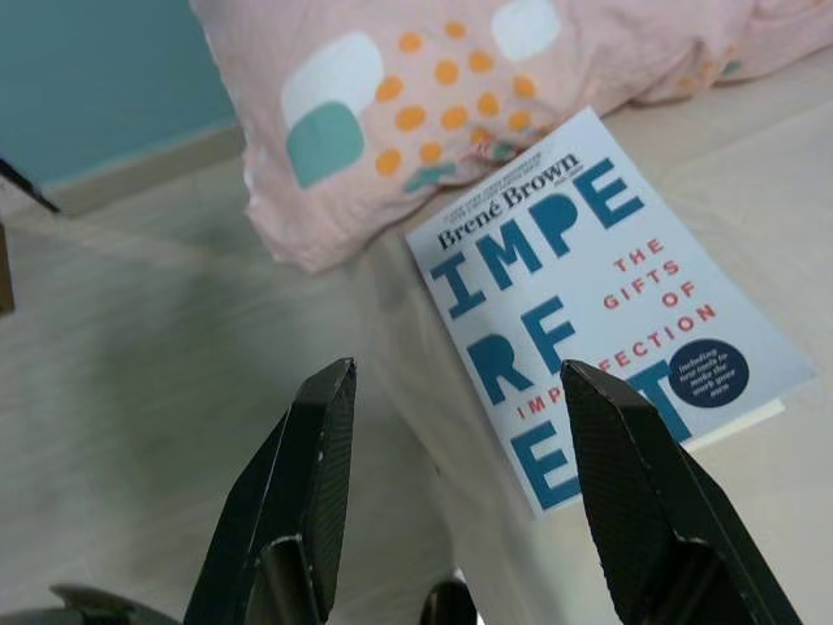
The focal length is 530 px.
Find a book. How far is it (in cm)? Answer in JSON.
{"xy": [562, 259], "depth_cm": 31.1}
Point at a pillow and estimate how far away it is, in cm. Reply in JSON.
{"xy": [374, 104], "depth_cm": 30.5}
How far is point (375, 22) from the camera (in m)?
0.305
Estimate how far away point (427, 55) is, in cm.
30.2
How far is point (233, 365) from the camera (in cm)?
82.4
